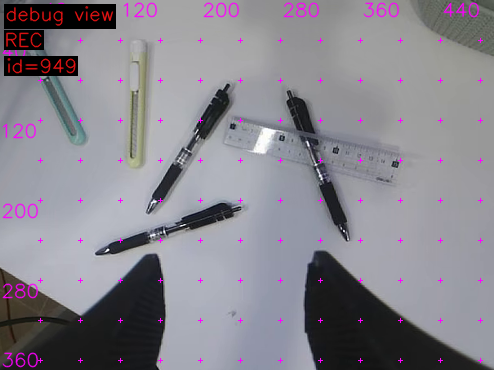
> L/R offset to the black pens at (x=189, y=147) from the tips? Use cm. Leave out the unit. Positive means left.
3.6
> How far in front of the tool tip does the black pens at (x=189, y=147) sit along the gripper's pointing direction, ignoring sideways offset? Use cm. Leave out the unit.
26.5
